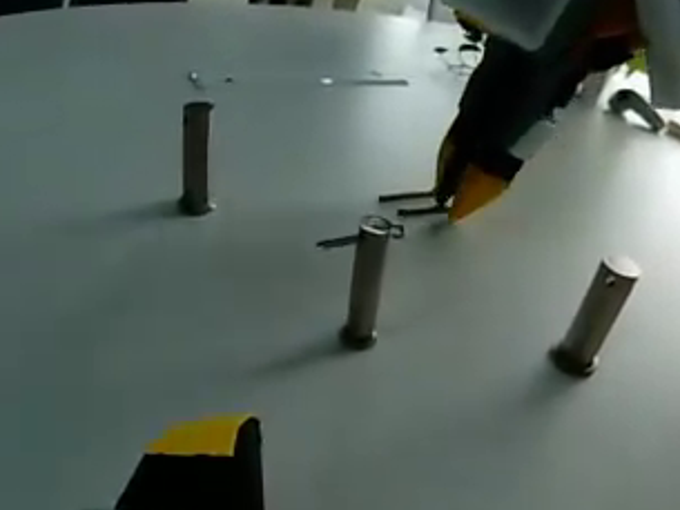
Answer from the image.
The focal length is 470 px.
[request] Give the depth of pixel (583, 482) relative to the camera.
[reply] 164 mm
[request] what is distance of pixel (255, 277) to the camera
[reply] 253 mm
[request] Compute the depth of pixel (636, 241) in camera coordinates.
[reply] 342 mm
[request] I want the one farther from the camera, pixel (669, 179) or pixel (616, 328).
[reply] Pixel (669, 179)
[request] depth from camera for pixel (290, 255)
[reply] 274 mm
